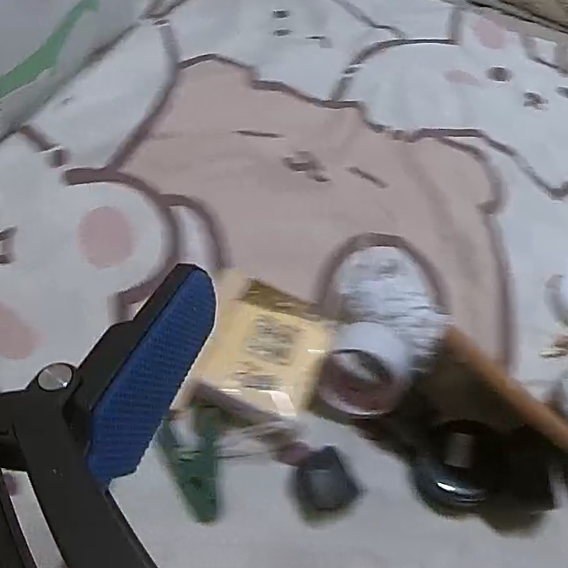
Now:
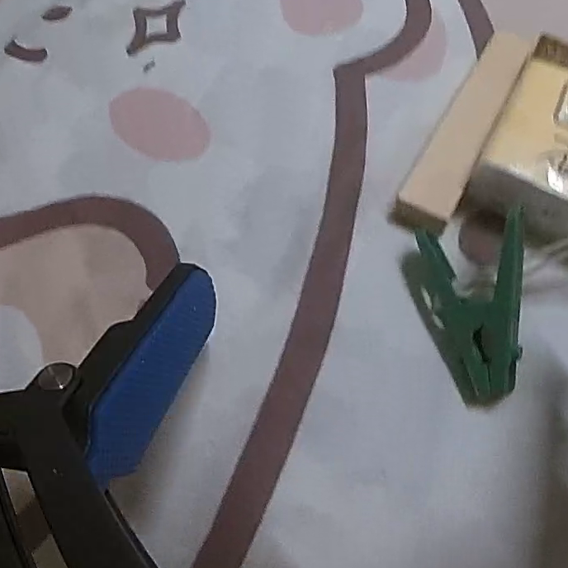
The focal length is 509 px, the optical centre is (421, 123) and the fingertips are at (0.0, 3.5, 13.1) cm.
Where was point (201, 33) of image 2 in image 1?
[26, 258]
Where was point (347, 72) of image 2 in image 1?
[122, 298]
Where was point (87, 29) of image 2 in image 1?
out of view
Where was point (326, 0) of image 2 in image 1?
[110, 235]
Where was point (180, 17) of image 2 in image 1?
[12, 242]
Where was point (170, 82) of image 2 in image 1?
[7, 296]
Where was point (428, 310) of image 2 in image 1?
[168, 462]
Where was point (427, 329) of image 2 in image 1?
[169, 473]
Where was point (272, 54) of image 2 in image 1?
[73, 279]
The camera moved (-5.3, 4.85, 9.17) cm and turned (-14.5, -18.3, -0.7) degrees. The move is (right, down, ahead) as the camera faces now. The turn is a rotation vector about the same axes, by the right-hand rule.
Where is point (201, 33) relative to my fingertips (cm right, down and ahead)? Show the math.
Match in image 1: (26, 258)
Lens distortion: too large to triangulate
Depth by eye ~ 19.9 cm
Right of the camera ~ -9.4 cm
Down from the camera ~ -3.8 cm
From the fingertips = (right, down, depth) - fingertips = (-9.4, -3.8, 19.9) - (0.0, 3.5, 13.1) = (-9.4, -7.3, 6.8) cm
Would closing now pinch that exact spot? no
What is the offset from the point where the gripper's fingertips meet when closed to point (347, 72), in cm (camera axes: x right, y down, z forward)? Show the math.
Match in image 1: (122, 298)
Lens distortion: too large to triangulate
Depth by eye ~ 19.7 cm
Right of the camera = (x - centre x) * depth / focal length = (347 - 421) * 19.7 / 509 = -2.9 cm
Down from the camera = (y - centre y) * depth / focal length = (72 - 123) * 19.7 / 509 = -2.0 cm
From the fingertips = (right, down, depth) - fingertips = (-2.9, -2.0, 19.7) - (0.0, 3.5, 13.1) = (-2.9, -5.5, 6.6) cm
Would closing now pinch that exact spot? no
